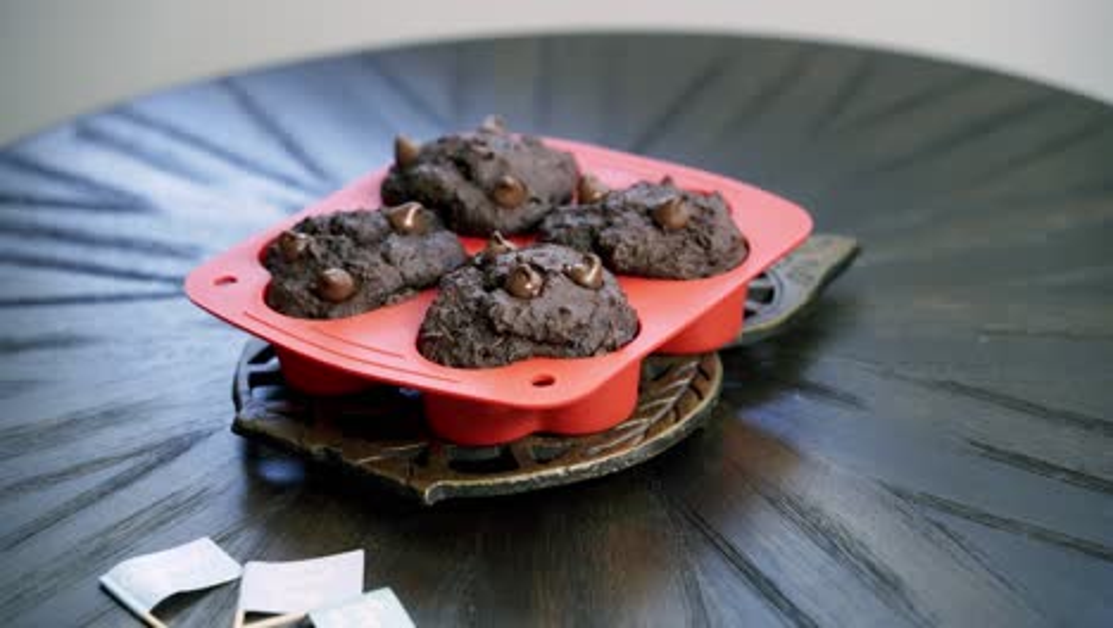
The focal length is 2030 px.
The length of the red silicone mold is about 206 millimetres.
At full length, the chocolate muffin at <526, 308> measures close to 68 millimetres.
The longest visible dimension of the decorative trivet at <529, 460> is 218 millimetres.
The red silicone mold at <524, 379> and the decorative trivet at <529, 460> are 33 millimetres apart.
